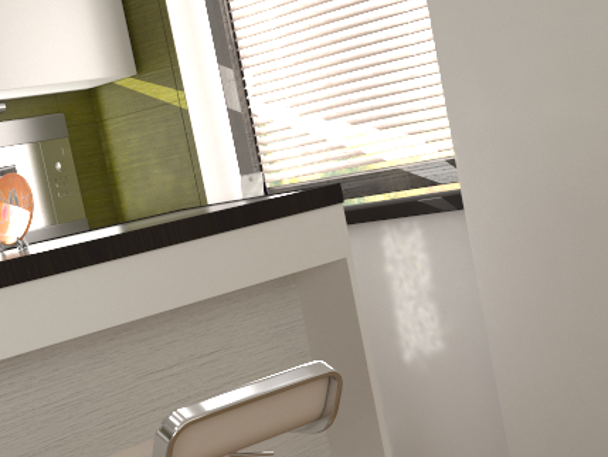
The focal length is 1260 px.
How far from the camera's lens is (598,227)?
3.39m

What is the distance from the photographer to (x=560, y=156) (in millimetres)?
3433

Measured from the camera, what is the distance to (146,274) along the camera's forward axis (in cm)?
284

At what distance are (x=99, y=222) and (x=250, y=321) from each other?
1803 millimetres

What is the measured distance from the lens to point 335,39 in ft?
14.2

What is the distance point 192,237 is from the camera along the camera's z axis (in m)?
2.94

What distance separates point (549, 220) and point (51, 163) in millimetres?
2132

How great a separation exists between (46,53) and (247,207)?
171 centimetres

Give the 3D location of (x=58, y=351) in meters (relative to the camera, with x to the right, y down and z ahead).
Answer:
(-0.57, 0.28, 2.90)

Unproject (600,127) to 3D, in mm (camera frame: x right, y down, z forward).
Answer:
(781, -266, 3333)

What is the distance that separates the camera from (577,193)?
342 cm

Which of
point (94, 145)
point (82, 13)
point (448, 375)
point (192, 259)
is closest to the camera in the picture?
point (192, 259)

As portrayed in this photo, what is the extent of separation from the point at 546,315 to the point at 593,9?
2.81 feet

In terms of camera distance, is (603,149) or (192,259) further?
(603,149)

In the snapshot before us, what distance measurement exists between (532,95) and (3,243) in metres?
1.47

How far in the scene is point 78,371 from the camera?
2.93 meters

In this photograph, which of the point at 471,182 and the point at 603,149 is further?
the point at 471,182

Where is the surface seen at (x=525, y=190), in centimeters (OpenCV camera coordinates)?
(62, -10, 353)

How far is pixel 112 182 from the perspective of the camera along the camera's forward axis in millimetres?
5014

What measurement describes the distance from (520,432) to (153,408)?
120cm

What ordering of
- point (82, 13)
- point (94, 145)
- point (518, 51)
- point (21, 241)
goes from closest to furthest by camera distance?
point (21, 241)
point (518, 51)
point (82, 13)
point (94, 145)

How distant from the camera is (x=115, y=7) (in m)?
4.72

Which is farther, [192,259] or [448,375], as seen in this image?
[448,375]
